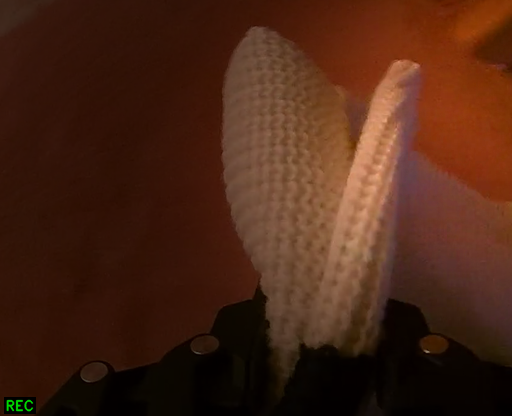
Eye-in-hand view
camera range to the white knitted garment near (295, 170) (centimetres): 10
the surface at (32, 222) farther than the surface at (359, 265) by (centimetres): 8
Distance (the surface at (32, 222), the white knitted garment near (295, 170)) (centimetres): 14
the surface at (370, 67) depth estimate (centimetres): 30
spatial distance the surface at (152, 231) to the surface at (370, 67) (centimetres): 23
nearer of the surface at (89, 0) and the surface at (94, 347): surface at (94, 347)
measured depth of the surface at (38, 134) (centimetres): 18
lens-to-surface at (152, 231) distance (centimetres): 19
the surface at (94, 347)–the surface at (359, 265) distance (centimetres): 14
